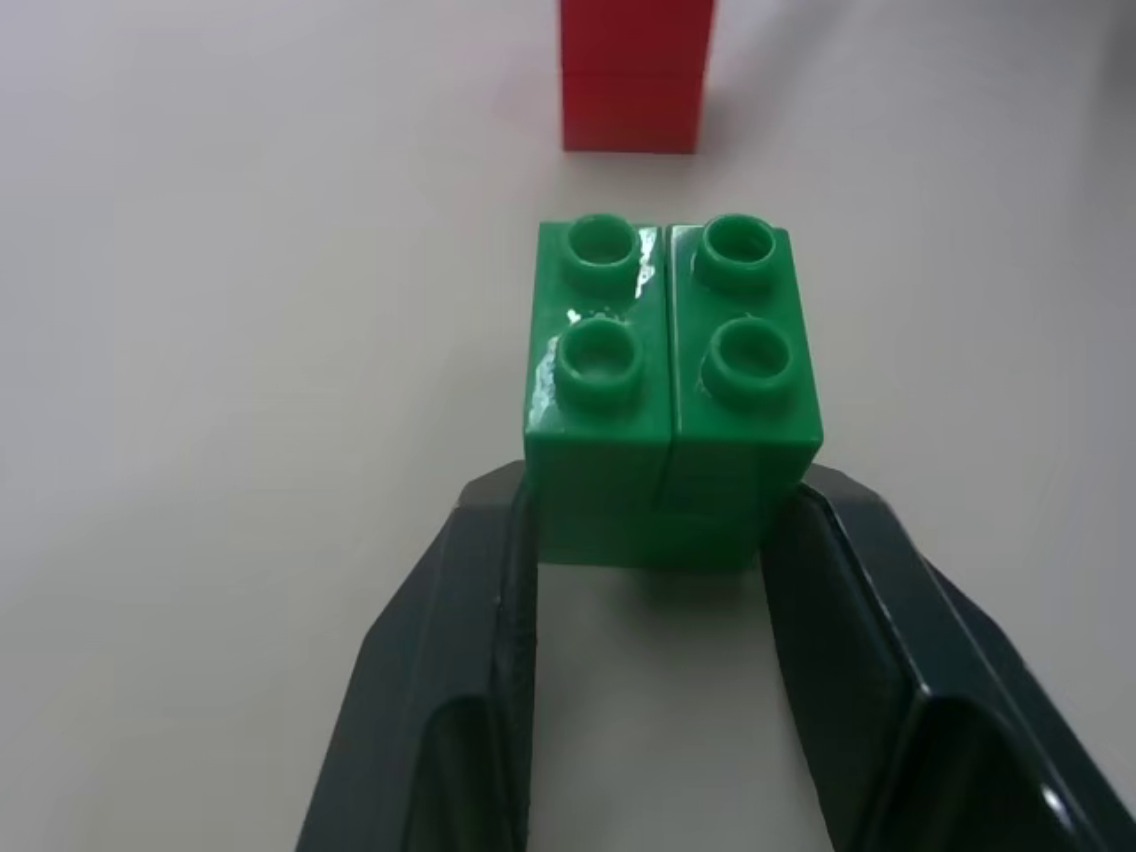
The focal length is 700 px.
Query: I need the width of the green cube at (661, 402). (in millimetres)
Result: around 33 millimetres
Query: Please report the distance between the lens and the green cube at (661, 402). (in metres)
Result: around 0.079 metres
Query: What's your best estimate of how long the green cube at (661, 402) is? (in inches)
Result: around 1.8 inches
